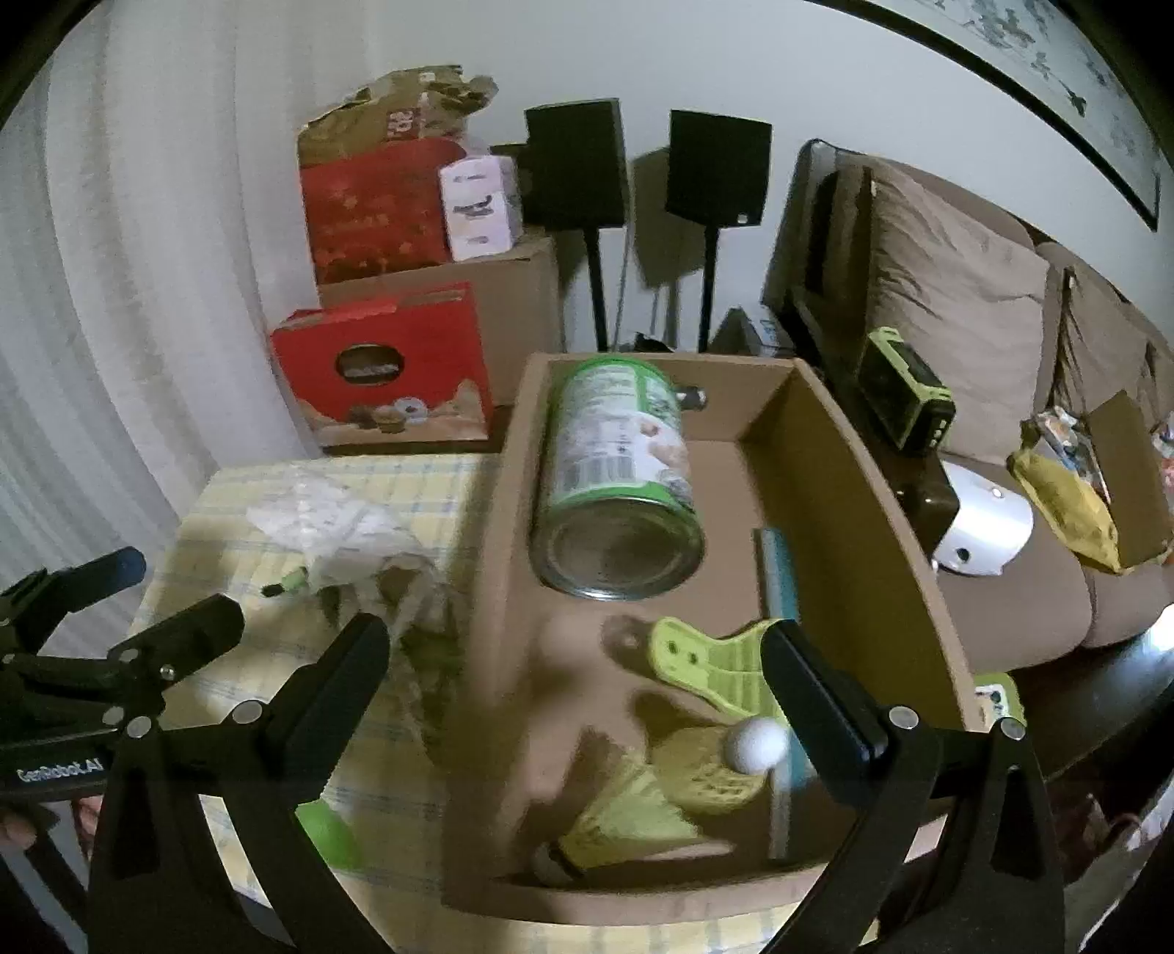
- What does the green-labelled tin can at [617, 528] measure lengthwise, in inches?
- Probably 6.6 inches.
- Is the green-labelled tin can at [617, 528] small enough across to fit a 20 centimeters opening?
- Yep
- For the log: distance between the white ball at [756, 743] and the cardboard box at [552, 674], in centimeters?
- approx 13.7 centimeters
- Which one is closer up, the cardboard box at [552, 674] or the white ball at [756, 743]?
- The closer one is the white ball.
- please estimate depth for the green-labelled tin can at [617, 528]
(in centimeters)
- The green-labelled tin can at [617, 528] sits about 24.4 centimeters away.
